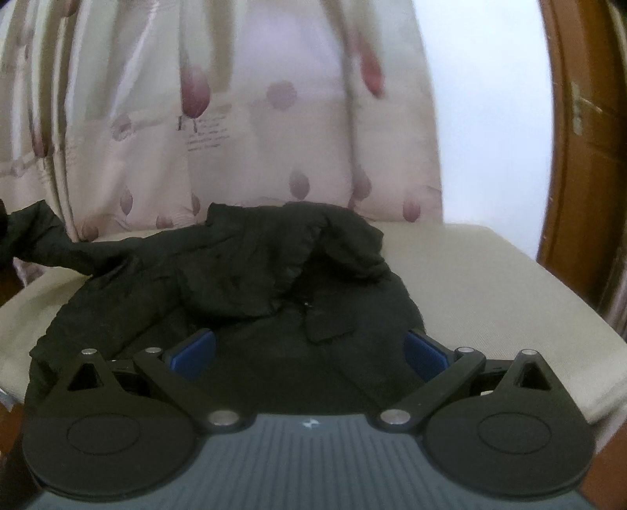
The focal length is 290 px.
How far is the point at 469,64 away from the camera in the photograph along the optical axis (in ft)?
1.83

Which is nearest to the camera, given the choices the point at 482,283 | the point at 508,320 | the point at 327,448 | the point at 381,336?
the point at 327,448

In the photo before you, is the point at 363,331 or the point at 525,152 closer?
the point at 363,331

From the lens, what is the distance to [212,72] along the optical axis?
0.54m

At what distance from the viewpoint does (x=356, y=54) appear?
0.52 m

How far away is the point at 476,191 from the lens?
70.0 cm

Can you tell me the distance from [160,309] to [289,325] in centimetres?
17.2

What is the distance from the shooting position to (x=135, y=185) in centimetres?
71.4

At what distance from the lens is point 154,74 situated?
58.4 cm

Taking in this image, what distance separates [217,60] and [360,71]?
32.8 cm

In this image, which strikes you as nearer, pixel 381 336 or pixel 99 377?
pixel 99 377

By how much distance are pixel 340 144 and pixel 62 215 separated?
860 millimetres

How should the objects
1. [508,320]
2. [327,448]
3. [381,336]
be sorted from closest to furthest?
[327,448] → [381,336] → [508,320]

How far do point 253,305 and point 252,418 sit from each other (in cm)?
29.2

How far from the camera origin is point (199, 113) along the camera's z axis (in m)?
0.57

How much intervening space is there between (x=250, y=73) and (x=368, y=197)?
0.42m

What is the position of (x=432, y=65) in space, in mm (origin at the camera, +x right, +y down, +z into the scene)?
(322, -491, 575)

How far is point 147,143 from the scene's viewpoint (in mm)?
664

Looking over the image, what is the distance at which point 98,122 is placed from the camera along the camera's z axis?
59.3 cm

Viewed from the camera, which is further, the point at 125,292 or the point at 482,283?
the point at 482,283

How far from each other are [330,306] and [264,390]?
0.456 feet

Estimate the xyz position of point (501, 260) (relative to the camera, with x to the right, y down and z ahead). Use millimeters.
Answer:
(419, 7, 525)

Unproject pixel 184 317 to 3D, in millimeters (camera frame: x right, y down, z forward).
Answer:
(-150, 73, 331)
